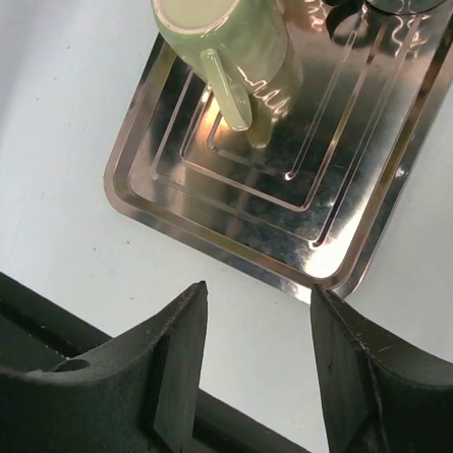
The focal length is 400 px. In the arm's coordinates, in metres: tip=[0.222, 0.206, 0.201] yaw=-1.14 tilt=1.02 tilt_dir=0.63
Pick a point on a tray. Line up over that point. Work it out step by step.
Tray: at (291, 208)
Going straight down, the gripper lands at: (331, 288)
Offset right in the image ≈ -0.031 m
Offset up in the image ≈ 0.067 m
Image right, in the arm's axes = (cos(yaw), sin(yaw)) = (cos(-1.14), sin(-1.14)) = (0.418, -0.909)
Image up, in the arm's axes = (-sin(yaw), cos(yaw)) = (0.909, 0.418)
Move = offset right × image right + offset up × image up = -0.031 × (0.418, -0.909) + 0.067 × (0.909, 0.418) = (0.048, 0.056) m
Target = tip + move = (0.222, 0.206) + (0.048, 0.056) = (0.270, 0.262) m
Distance to move = √(0.048² + 0.056²) = 0.074 m
Lined up before the move (within 0.02 m)? 0.074 ≥ 0.02, so no
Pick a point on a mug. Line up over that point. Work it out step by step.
Mug: at (232, 41)
Going straight down, the gripper lands at: (331, 288)
Offset right in the image ≈ -0.051 m
Offset up in the image ≈ 0.172 m
Image right, in the arm's axes = (cos(yaw), sin(yaw)) = (cos(-1.14), sin(-1.14)) = (0.418, -0.909)
Image up, in the arm's axes = (-sin(yaw), cos(yaw)) = (0.909, 0.418)
Move = offset right × image right + offset up × image up = -0.051 × (0.418, -0.909) + 0.172 × (0.909, 0.418) = (0.135, 0.118) m
Target = tip + move = (0.222, 0.206) + (0.135, 0.118) = (0.357, 0.324) m
Distance to move = √(0.135² + 0.118²) = 0.179 m
Lined up before the move (within 0.02 m)? 0.179 ≥ 0.02, so no
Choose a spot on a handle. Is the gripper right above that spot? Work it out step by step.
Handle: at (230, 92)
Going straight down, the gripper lands at: (331, 288)
Offset right in the image ≈ -0.061 m
Offset up in the image ≈ 0.146 m
Image right, in the arm's axes = (cos(yaw), sin(yaw)) = (cos(-1.14), sin(-1.14)) = (0.418, -0.909)
Image up, in the arm's axes = (-sin(yaw), cos(yaw)) = (0.909, 0.418)
Move = offset right × image right + offset up × image up = -0.061 × (0.418, -0.909) + 0.146 × (0.909, 0.418) = (0.107, 0.116) m
Target = tip + move = (0.222, 0.206) + (0.107, 0.116) = (0.329, 0.322) m
Distance to move = √(0.107² + 0.116²) = 0.158 m
Lined up (within 0.02 m)? 0.158 ≥ 0.02, so no
